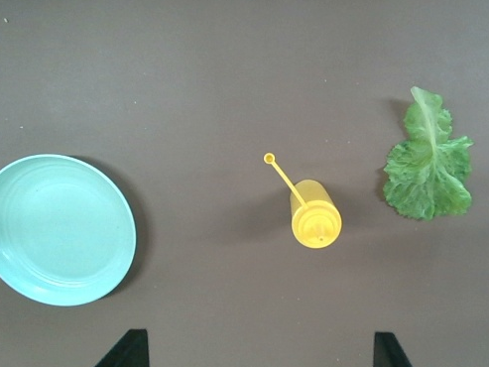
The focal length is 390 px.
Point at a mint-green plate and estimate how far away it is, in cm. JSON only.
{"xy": [57, 226], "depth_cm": 50.1}
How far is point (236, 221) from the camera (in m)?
0.506
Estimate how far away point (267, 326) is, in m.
0.537
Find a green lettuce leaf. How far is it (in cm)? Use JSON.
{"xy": [427, 169], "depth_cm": 47.7}
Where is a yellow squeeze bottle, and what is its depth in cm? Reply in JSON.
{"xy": [317, 223], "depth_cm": 35.5}
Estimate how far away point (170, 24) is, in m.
0.458
